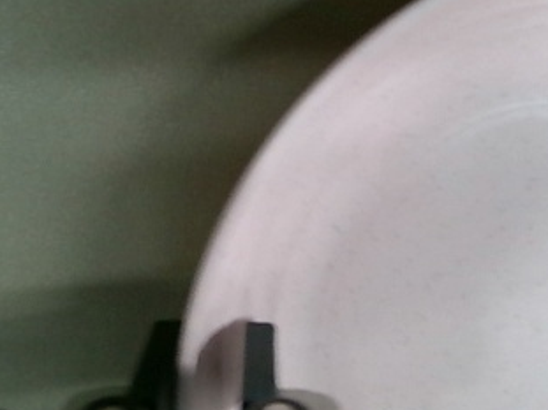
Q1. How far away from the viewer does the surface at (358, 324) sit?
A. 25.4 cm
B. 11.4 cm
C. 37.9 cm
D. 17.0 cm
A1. D. 17.0 cm

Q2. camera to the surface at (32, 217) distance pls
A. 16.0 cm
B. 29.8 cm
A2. A. 16.0 cm

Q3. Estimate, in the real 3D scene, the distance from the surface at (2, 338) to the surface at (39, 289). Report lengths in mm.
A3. 15 mm.

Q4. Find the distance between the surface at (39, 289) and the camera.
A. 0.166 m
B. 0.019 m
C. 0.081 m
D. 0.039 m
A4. A. 0.166 m

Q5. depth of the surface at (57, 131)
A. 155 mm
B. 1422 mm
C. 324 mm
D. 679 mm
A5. A. 155 mm

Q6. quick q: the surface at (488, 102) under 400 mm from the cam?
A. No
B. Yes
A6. B. Yes

